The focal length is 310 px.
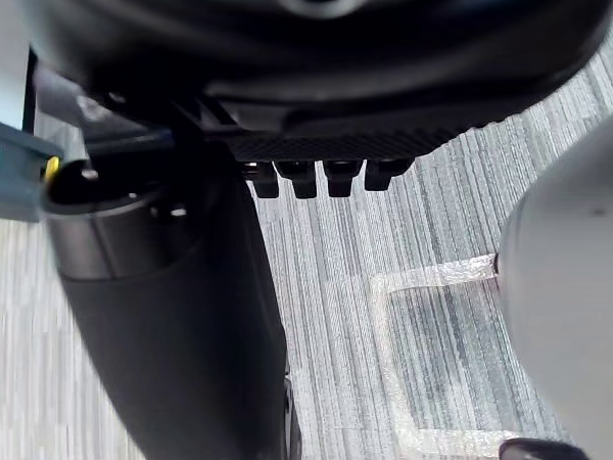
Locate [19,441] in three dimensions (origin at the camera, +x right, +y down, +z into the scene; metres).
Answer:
(-1.063, 0.782, 1.090)

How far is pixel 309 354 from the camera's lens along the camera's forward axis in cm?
66.1

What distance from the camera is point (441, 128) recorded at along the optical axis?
60mm

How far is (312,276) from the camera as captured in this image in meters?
0.689

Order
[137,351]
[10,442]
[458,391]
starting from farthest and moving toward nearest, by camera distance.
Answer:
[10,442] → [458,391] → [137,351]

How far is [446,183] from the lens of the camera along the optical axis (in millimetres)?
591

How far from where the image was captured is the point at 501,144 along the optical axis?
560 mm

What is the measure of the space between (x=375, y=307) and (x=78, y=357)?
1.009m

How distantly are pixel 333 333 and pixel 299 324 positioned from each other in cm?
8.2

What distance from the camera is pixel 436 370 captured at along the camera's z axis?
1.805 feet

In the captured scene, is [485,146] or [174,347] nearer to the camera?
[174,347]

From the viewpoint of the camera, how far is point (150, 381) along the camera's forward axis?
4.6 centimetres

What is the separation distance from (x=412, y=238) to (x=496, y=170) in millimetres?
188

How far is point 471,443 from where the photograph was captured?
1.675 ft

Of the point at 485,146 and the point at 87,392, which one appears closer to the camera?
the point at 485,146

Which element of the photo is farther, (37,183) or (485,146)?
(37,183)

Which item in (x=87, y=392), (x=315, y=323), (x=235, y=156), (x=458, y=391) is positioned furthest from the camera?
(x=87, y=392)

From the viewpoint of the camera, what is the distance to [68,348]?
1.040 m

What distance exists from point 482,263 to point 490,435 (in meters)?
0.287

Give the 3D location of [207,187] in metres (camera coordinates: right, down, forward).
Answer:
(-0.017, -0.007, 0.055)

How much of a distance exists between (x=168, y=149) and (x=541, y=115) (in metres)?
0.677

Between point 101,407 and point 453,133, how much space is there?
1.186 m

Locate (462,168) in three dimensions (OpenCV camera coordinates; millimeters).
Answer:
(294, -116, 584)
